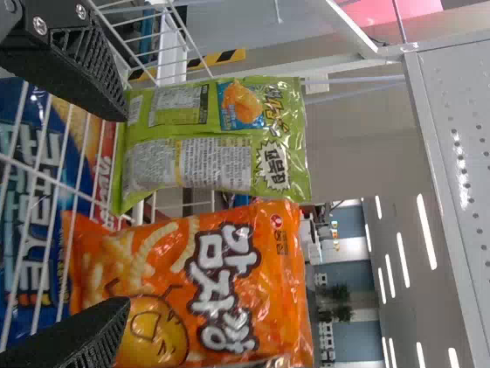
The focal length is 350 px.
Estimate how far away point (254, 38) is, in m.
1.925
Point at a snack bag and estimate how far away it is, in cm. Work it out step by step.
Pixel: (213, 283)
Opposite edges: (71, 300), (304, 283)
Span in the image = sqrt((304 - 71)**2 + (300 - 283)**2) = 234 px
Real span ~ 21.5 cm
Distance from the camera = focal length * real span / span in the image = 350 * 21.5 / 234 = 32.2 cm
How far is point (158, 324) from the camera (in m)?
0.301
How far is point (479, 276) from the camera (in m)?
0.316
